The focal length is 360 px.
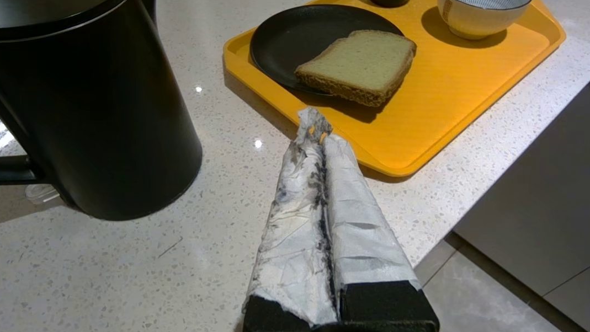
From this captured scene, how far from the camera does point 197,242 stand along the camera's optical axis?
30.6 cm

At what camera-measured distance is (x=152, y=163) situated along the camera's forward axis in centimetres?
29.3

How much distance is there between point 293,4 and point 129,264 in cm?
45.9

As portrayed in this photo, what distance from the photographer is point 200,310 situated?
27.1 centimetres

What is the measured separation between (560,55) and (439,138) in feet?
0.835

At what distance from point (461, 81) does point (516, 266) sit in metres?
0.813

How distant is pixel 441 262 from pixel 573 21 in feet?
2.704

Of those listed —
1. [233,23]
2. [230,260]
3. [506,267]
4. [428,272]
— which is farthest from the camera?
[428,272]

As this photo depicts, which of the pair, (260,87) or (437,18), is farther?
(437,18)

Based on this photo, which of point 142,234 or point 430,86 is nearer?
point 142,234

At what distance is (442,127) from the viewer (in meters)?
0.392

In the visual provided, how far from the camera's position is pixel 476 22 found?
1.501ft

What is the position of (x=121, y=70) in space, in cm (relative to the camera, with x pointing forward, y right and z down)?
(23.2, -11.5, -6.3)

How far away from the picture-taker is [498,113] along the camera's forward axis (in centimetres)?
41.1

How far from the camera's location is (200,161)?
1.178 ft

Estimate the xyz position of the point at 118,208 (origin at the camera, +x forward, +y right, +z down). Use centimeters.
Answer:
(30.6, -15.4, 3.7)

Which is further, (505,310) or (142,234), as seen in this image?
(505,310)

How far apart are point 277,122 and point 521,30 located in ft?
1.282

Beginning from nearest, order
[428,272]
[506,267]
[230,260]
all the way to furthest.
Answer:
1. [230,260]
2. [506,267]
3. [428,272]

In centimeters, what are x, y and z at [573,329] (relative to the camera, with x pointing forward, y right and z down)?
(103.4, 79.2, 46.6)

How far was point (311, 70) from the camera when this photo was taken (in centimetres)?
40.4

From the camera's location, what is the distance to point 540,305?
1.082 metres

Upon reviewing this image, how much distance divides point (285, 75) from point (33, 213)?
0.977ft
